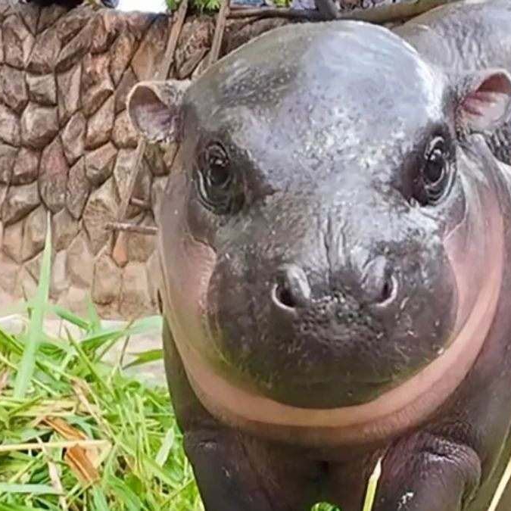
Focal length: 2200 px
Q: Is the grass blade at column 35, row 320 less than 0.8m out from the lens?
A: No
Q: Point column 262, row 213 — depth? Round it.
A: Around 1.13m.
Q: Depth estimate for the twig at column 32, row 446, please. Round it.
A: Maybe 1.67m.
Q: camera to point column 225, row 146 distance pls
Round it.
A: 1.16m.
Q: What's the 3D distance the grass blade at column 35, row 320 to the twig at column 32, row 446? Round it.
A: Around 0.14m, point to point.
